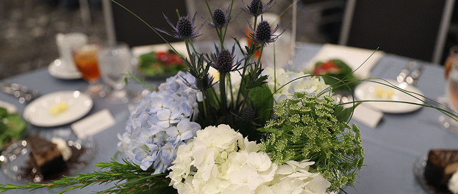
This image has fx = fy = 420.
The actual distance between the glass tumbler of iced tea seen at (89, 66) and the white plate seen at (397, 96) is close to 30.3 in.
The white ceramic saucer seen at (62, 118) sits 39.0 in from the camera.
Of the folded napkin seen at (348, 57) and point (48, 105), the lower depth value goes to point (48, 105).
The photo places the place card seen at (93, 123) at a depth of 38.7 in.
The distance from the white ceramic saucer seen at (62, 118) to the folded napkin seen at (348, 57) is 30.4 in.
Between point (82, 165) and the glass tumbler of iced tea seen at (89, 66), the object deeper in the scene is the glass tumbler of iced tea seen at (89, 66).
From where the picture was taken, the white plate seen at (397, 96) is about 39.9 in away.
